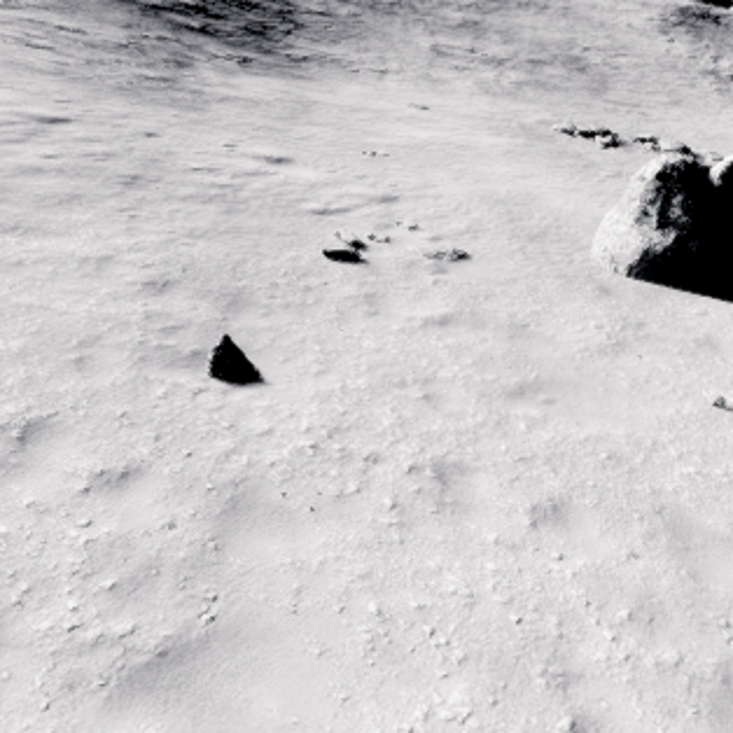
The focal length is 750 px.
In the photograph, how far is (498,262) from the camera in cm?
1429

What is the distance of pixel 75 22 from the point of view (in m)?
24.6

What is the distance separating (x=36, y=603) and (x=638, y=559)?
5.22m

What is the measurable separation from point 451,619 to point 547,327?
20.8 feet

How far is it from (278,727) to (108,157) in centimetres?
1264

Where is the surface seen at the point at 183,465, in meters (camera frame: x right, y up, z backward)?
(-1.82, -0.91, -7.46)

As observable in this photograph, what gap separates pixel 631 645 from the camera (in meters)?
6.62

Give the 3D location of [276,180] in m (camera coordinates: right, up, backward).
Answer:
(-2.10, 4.34, -16.69)

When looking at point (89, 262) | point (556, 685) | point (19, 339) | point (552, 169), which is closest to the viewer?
point (556, 685)

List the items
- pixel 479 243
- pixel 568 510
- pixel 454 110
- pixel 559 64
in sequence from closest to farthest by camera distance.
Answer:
pixel 568 510 → pixel 479 243 → pixel 454 110 → pixel 559 64

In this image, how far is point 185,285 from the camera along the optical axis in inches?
426

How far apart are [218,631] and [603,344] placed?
25.2ft

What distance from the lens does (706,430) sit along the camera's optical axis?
9726 mm

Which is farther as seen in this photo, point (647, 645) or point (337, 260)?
point (337, 260)

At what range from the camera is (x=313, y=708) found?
18.4ft

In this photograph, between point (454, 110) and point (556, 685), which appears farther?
point (454, 110)

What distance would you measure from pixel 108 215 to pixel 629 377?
8610 millimetres

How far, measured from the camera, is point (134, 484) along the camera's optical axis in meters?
7.10

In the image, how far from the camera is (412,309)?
461 inches

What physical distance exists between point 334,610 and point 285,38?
118ft

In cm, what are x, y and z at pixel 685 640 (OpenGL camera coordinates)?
(249, -209, -676)

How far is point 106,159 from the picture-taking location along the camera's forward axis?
581 inches
